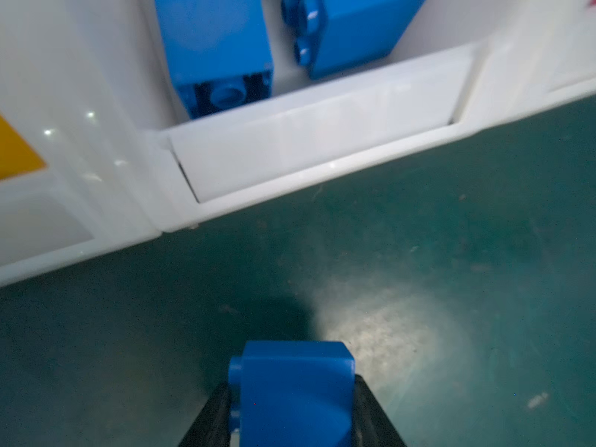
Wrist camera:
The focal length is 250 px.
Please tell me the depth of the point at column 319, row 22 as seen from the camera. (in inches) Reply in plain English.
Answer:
Estimated at 3.5 in.
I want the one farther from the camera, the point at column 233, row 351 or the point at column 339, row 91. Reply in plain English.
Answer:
The point at column 233, row 351 lies farther out.
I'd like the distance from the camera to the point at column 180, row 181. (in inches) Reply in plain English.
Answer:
Looks like 3.1 in.
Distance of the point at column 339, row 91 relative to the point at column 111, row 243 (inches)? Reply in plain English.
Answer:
My estimate is 3.5 in.
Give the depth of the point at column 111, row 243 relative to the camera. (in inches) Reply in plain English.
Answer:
Close to 3.3 in.
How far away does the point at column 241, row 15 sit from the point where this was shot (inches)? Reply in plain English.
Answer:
Maybe 3.1 in.
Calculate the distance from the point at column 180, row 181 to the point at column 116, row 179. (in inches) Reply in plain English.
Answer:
Estimated: 0.7 in.
